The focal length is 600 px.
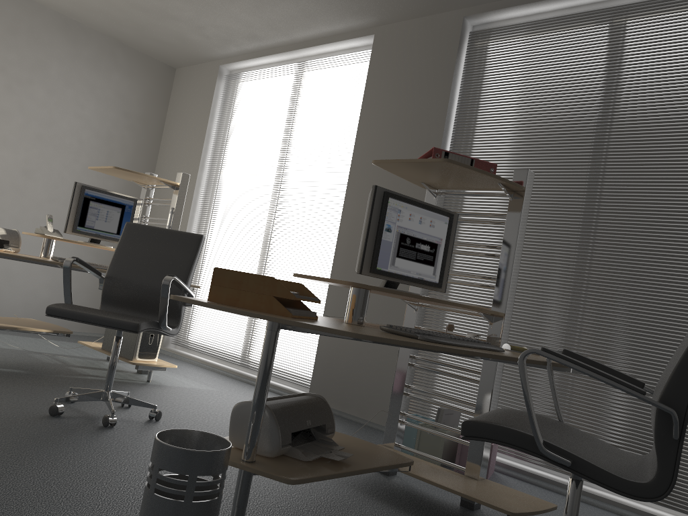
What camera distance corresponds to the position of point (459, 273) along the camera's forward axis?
2.92 meters

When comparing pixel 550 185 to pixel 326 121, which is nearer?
pixel 550 185

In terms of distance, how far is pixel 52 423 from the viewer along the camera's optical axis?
2808mm

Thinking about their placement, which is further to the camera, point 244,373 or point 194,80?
point 194,80

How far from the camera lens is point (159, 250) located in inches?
136

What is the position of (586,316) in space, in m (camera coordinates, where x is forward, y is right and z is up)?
(3.37, 1.37, -0.33)

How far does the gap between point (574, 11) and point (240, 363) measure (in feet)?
12.1

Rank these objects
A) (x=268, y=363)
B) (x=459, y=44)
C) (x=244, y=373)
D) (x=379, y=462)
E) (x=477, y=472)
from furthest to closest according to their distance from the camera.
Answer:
(x=244, y=373)
(x=459, y=44)
(x=477, y=472)
(x=379, y=462)
(x=268, y=363)

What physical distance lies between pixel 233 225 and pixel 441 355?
2.55 m

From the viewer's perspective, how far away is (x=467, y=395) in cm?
376

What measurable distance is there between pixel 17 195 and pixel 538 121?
455 cm

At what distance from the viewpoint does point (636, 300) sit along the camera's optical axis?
10.6ft

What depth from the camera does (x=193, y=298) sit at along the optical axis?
1.98 meters

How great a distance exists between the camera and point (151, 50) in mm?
6124

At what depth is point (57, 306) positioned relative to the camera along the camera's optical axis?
2.91 m

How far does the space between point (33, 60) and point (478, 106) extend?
13.4 ft

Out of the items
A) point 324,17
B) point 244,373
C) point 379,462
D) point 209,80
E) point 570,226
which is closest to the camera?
point 379,462

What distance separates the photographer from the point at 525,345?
3577mm

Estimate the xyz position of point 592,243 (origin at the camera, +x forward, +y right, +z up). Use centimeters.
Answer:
(342, 143, 8)

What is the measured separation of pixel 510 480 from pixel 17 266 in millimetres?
4659

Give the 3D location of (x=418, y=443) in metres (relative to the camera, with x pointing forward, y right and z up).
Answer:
(3.45, 0.43, -1.08)

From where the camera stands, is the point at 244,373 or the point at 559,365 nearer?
the point at 559,365

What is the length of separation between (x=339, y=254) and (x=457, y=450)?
5.90 feet
